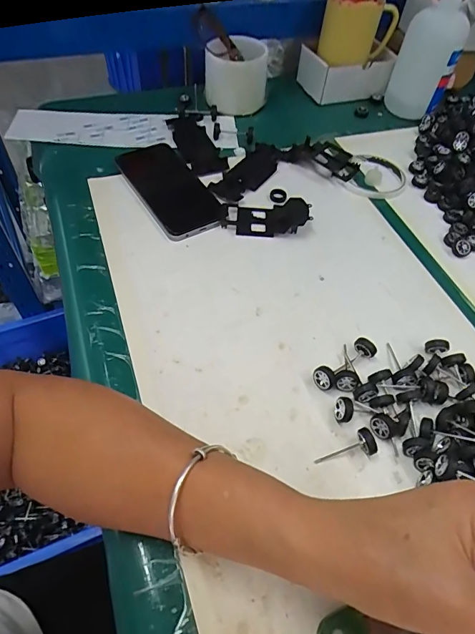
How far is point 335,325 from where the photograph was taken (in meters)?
0.392

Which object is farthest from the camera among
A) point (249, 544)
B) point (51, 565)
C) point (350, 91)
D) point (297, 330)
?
point (350, 91)

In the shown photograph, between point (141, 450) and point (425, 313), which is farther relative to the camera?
point (425, 313)

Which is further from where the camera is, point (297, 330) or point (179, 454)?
point (297, 330)

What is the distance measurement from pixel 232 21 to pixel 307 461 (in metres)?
0.633

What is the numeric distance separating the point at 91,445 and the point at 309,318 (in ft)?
0.747

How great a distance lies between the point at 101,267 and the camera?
41.7cm

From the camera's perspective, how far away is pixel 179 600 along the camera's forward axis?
0.260 m

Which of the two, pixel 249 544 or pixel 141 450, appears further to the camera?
pixel 141 450

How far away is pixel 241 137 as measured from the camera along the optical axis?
0.557m

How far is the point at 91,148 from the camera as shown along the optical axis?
54.7 centimetres

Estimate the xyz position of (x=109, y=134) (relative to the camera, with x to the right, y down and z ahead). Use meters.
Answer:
(-0.175, -0.250, 0.567)

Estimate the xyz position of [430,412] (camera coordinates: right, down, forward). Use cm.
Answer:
(15.8, 7.8, 34.1)

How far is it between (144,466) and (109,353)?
0.463 feet

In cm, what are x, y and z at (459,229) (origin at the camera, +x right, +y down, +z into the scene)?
(25.6, -10.1, 47.8)

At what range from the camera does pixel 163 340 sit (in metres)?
0.371

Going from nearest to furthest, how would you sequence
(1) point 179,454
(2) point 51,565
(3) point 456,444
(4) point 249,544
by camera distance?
(4) point 249,544 → (1) point 179,454 → (3) point 456,444 → (2) point 51,565

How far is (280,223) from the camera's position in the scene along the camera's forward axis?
18.11 inches

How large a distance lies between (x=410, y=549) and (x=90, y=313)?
31.0 cm

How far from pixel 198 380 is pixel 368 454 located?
147mm

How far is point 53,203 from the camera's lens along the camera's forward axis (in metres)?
0.482

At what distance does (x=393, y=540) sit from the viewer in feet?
0.607

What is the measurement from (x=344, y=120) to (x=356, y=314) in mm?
361
